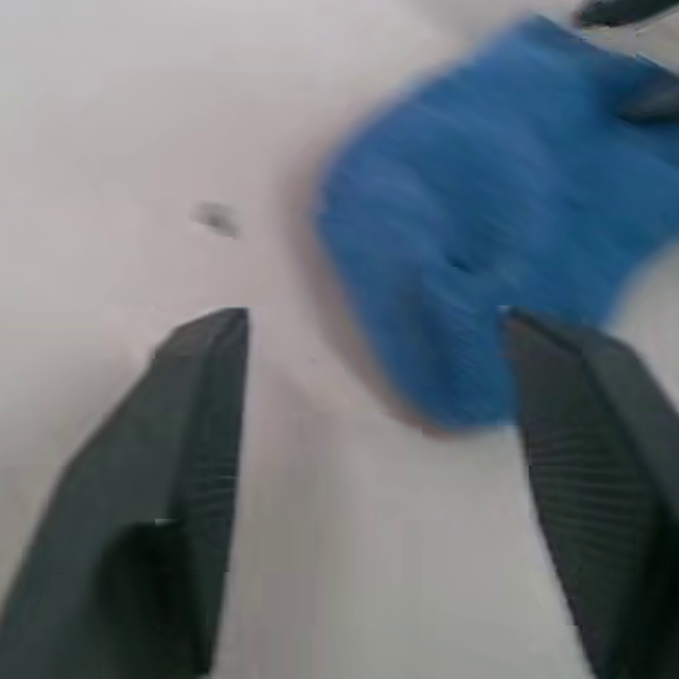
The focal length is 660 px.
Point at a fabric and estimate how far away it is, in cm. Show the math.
Pixel: (499, 191)
Opposite edges: (404, 100), (610, 311)
Span in the image = sqrt((610 - 404)**2 + (311 - 100)**2) = 295 px
Physical span ~ 7.7 cm
Depth = focal length * physical span / span in the image = 660 * 7.7 / 295 = 17.2 cm
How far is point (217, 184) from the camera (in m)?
0.155
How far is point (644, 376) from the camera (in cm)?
7.2
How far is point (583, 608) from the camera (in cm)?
7.2
